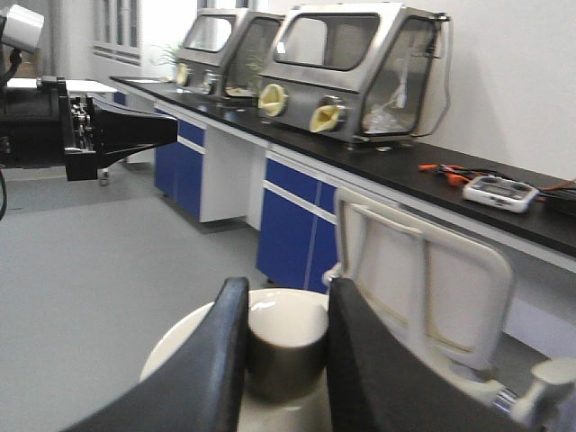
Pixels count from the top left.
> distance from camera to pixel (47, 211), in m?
I'd estimate 2.87 meters.
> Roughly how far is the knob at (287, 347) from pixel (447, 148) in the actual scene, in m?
roughly 2.11 meters
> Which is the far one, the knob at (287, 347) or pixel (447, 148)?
pixel (447, 148)
